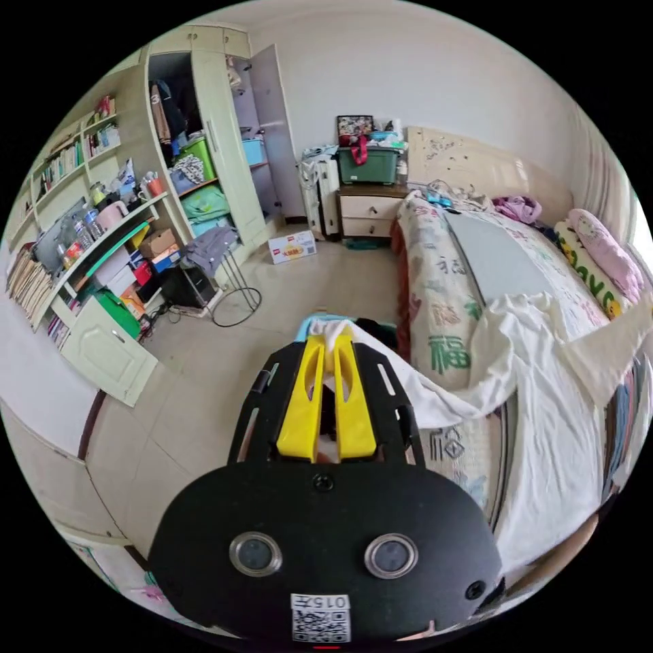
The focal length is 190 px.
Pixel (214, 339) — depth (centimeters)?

115.0 centimeters.

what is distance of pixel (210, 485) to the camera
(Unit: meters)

0.041 meters.

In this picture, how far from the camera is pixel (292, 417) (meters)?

0.071 meters.

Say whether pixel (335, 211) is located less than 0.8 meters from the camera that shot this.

No.

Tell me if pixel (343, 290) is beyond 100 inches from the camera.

No.

